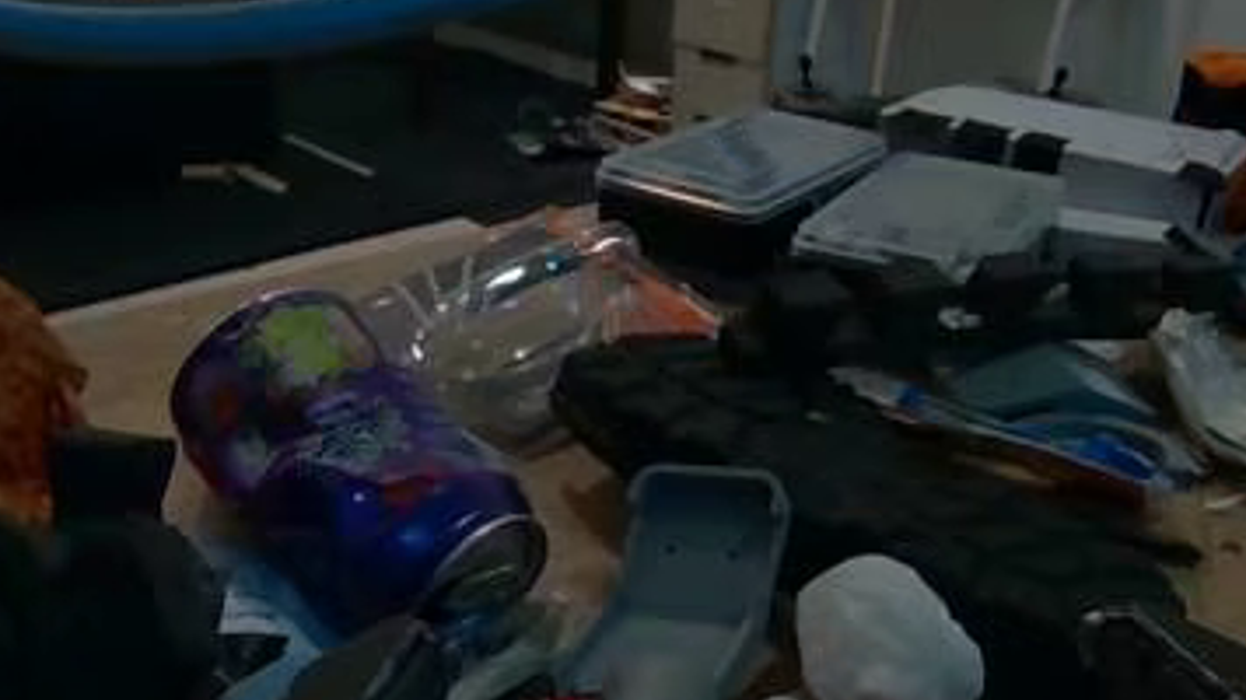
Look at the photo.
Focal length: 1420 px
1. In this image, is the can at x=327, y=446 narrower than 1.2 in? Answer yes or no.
No
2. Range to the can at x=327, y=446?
Close to 39.8 cm.
